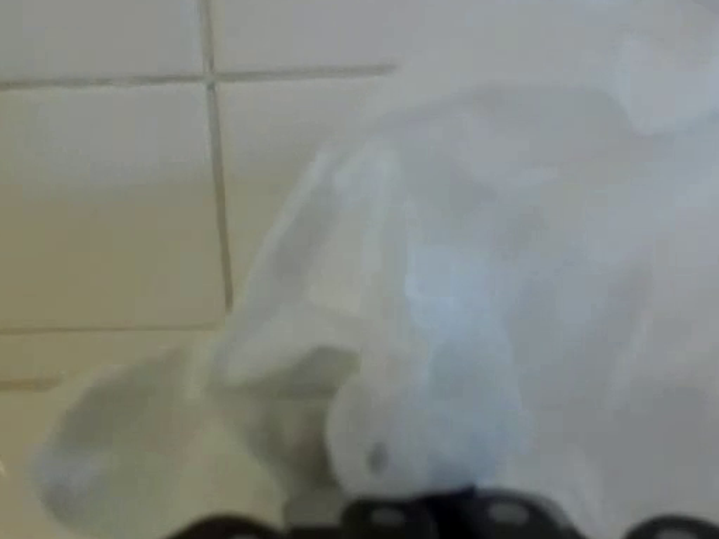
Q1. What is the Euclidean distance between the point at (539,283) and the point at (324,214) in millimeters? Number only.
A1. 34

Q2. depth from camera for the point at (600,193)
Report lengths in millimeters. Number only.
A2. 162

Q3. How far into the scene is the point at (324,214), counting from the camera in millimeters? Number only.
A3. 153

